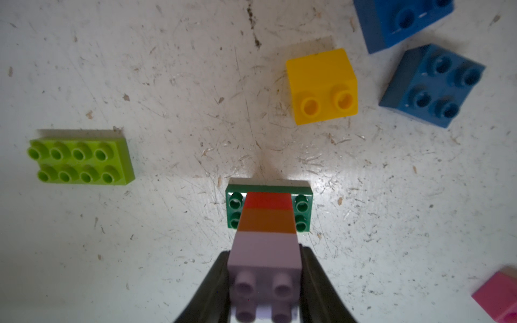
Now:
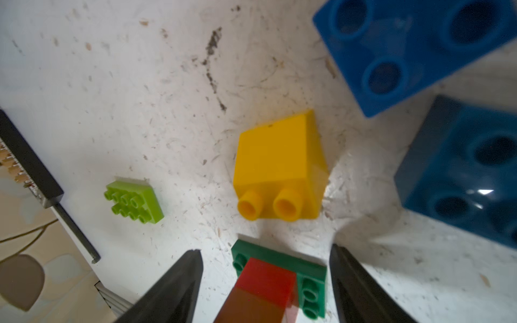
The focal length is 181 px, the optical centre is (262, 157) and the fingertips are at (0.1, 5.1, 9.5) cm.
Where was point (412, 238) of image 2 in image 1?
[383, 149]
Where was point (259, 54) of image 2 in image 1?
[302, 2]
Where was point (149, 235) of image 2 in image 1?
[94, 215]
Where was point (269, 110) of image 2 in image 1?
[301, 50]
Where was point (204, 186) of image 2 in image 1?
[213, 129]
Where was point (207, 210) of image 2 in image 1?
[209, 158]
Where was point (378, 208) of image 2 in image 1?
[366, 129]
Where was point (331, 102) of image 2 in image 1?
[349, 49]
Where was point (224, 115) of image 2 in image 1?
[257, 51]
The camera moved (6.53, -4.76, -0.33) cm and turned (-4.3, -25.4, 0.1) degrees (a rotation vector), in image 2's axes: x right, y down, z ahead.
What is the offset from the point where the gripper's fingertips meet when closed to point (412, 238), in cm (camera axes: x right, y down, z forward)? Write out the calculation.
Same point in image 1: (383, 149)
Lens distortion: small
Corrected for the turn = (383, 149) rotated by (4.3, 25.4, -0.1) degrees = (568, 125)
Parallax in x = 568 - 412 = 156 px
Pixels from centre = 568 - 262 = 306 px
Depth = (focal length * move right - pixels from centre * move ahead) / parallax = (181 * 6.53 - 306 * (-0.33)) / 156 = (1181.93 - (-100.98)) / 156 = 1282.91 / 156 = 8.2 cm
Right of the camera: about 6.8 cm
Down from the camera: about 3.4 cm
From the fingertips = (right, down, depth) - fingertips = (6.8, 3.4, 8.2) - (0.1, 5.1, 9.5) = (6.7, -1.7, -1.3) cm
Between the fingers? no
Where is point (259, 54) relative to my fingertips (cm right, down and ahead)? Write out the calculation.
Same point in image 1: (302, 2)
Lens distortion: small
Corrected for the turn = (302, 2) rotated by (4.3, 25.4, -0.1) degrees = (411, -68)
Parallax in x = 411 - 259 = 152 px
Pixels from centre = 411 - 262 = 149 px
Depth = (focal length * move right - pixels from centre * move ahead) / parallax = (181 * 6.53 - 149 * (-0.33)) / 152 = (1181.93 - (-49.17)) / 152 = 1231.1 / 152 = 8.1 cm
Right of the camera: about -0.2 cm
Down from the camera: about -4.3 cm
From the fingertips = (right, down, depth) - fingertips = (-0.2, -4.3, 8.1) - (0.1, 5.1, 9.5) = (-0.3, -9.4, -1.4) cm
Between the fingers? no
